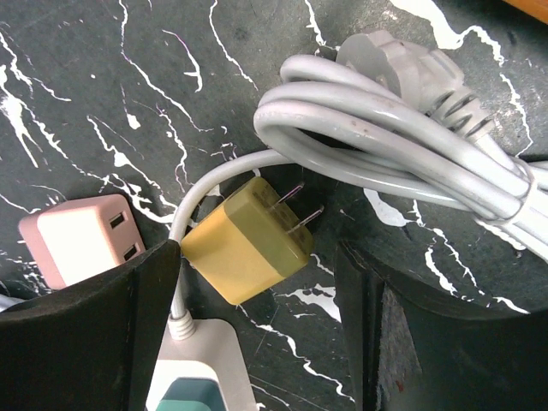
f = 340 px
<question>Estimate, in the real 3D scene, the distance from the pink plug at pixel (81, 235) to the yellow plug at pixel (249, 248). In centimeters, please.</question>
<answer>around 7.9 centimeters</answer>
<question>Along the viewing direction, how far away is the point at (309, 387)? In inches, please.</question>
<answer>around 7.8 inches</answer>
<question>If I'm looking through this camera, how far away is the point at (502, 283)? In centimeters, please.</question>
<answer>around 15.2 centimeters</answer>
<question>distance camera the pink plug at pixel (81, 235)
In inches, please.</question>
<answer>around 6.0 inches</answer>
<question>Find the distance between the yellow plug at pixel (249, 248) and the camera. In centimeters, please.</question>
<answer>around 13.8 centimeters</answer>
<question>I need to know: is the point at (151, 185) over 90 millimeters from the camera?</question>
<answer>yes</answer>
